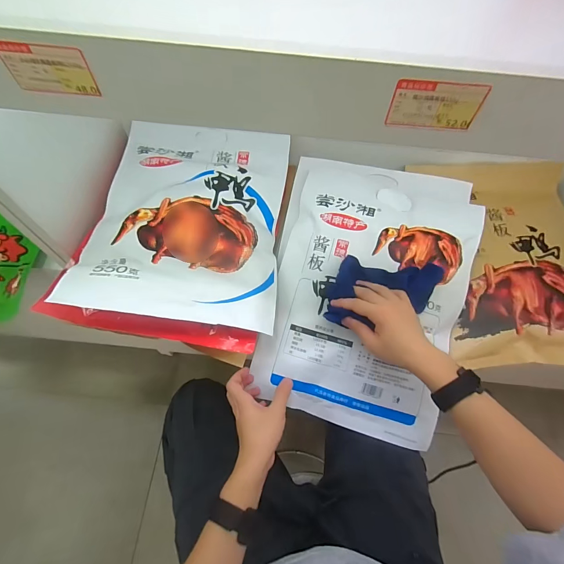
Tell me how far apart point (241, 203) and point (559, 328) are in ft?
1.88

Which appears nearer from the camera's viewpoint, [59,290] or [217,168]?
[59,290]

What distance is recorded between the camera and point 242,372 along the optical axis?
0.52 m

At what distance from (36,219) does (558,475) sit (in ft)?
2.52

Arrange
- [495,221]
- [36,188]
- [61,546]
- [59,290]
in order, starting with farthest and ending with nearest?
1. [61,546]
2. [495,221]
3. [36,188]
4. [59,290]

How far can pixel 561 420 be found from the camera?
124.0 cm

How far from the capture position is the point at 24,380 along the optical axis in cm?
117.9

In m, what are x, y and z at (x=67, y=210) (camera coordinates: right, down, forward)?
(-0.389, -0.130, 0.590)

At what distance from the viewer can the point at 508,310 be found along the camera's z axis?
54.4cm

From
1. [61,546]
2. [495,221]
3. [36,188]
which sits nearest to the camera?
[36,188]

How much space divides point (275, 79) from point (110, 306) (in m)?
0.57

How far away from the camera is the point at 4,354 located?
1.16 metres

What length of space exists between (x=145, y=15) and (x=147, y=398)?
1.03m

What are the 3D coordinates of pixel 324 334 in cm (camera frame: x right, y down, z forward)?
(6.9, 8.7, 53.7)

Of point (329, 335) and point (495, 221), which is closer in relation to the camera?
point (329, 335)

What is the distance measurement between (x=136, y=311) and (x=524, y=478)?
504 millimetres

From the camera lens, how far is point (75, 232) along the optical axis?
0.62m

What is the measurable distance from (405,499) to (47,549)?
117.2 centimetres

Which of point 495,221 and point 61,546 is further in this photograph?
point 61,546

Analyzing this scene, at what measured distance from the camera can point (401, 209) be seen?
0.57 metres

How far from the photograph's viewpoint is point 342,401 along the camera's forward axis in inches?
20.94

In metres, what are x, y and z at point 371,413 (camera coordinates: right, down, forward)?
(0.145, 0.213, 0.529)

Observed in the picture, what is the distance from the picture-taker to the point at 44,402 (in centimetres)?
117.1
